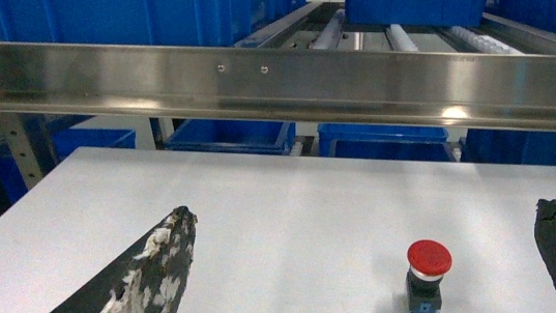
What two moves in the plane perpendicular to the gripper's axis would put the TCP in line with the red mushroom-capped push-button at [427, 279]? Move the gripper 0.070 m to the right and 0.227 m down.
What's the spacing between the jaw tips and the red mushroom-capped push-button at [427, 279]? It's 0.287 m.
